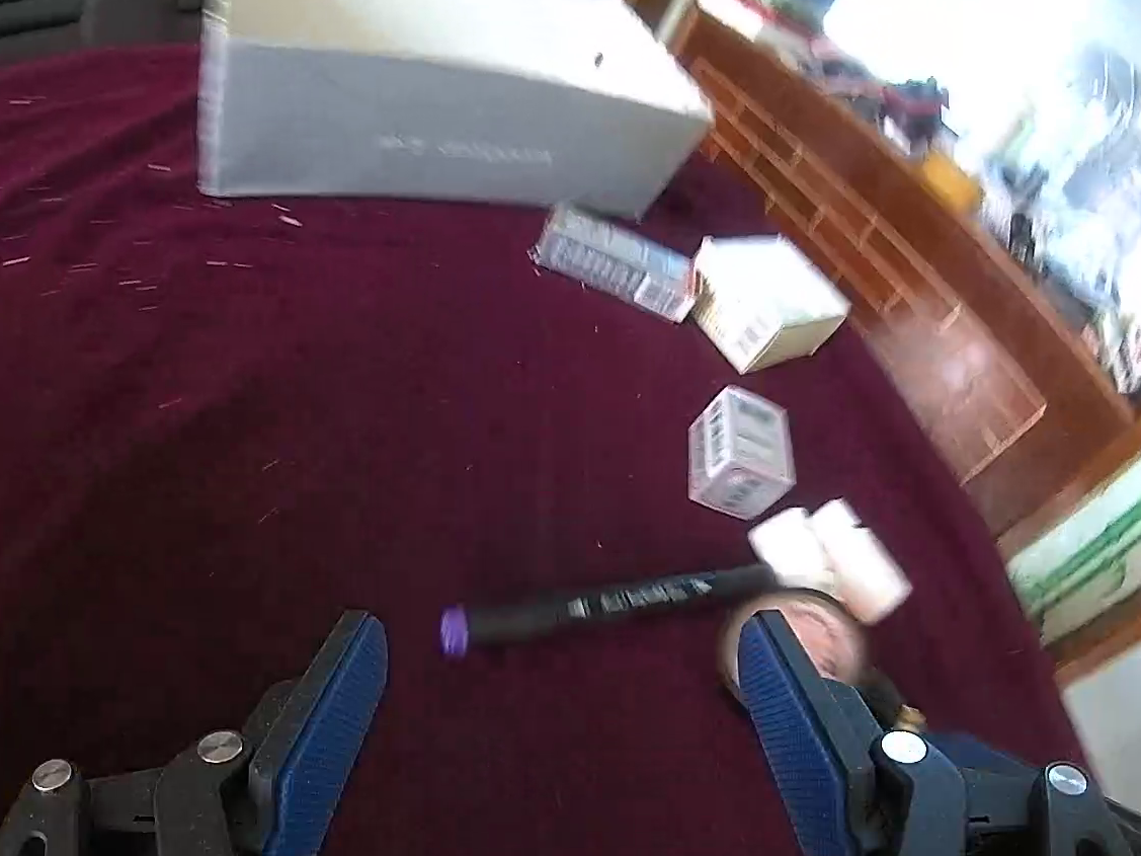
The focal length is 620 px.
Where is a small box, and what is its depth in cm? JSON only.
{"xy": [742, 470], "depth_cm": 26.2}
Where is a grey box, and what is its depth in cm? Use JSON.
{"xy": [359, 64], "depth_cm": 23.3}
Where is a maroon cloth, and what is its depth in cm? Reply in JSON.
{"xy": [111, 430], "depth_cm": 18.7}
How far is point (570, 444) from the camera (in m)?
0.272
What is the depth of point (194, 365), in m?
0.217
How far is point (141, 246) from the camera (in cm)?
23.8
